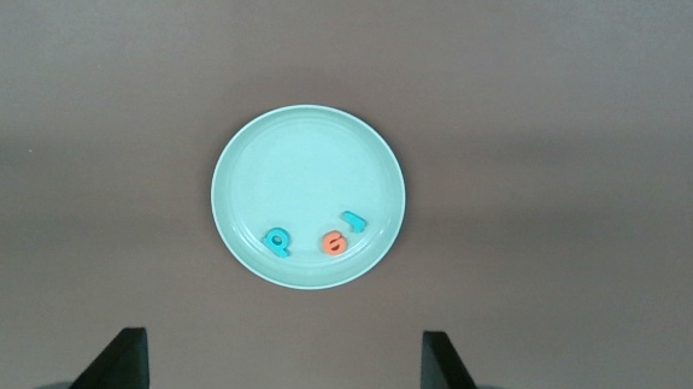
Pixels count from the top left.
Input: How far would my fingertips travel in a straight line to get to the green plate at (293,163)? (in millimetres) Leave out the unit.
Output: 330
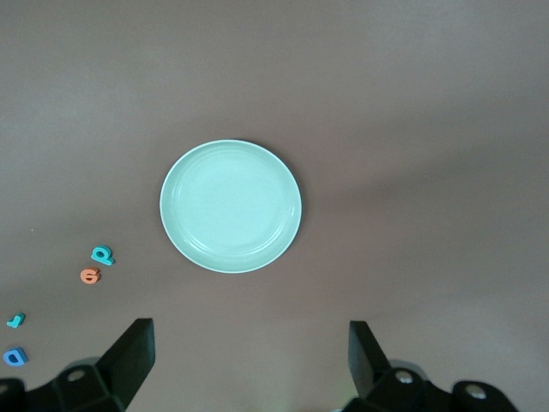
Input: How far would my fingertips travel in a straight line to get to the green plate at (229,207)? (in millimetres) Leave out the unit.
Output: 333
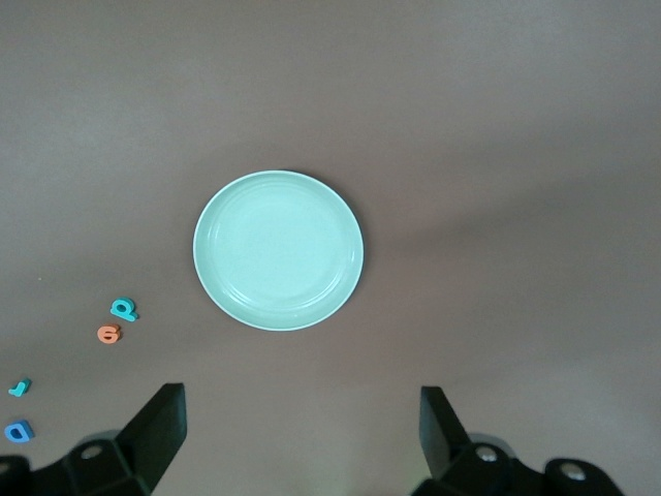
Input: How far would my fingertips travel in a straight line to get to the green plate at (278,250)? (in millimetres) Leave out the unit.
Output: 334
